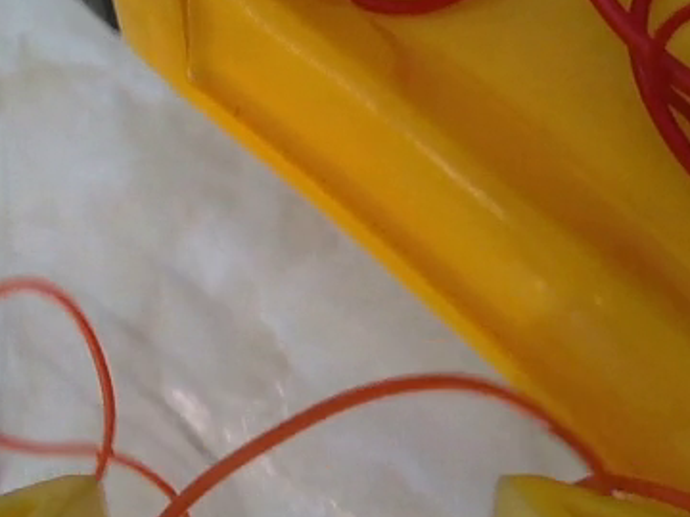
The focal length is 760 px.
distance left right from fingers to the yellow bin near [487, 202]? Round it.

Roughly 2cm to the right.

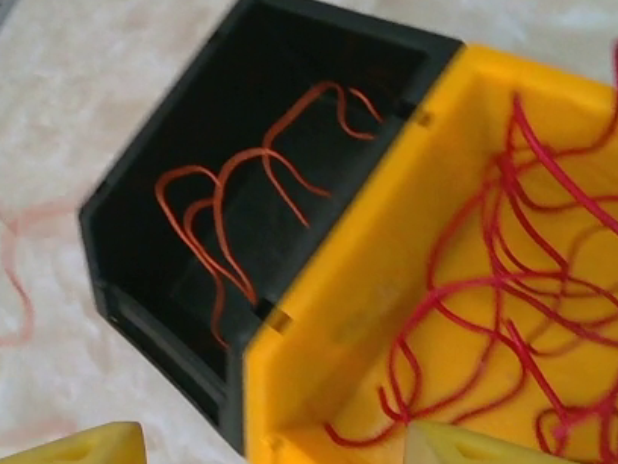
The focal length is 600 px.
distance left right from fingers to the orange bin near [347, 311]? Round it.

Roughly 3cm to the right.

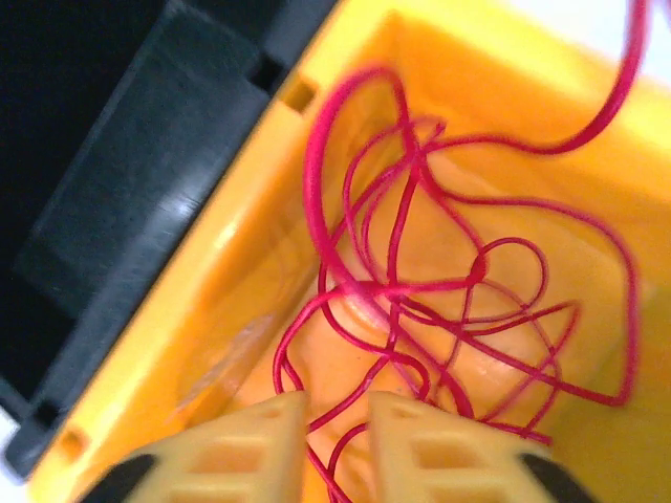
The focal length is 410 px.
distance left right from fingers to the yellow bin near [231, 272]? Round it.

Roughly 2cm to the left.

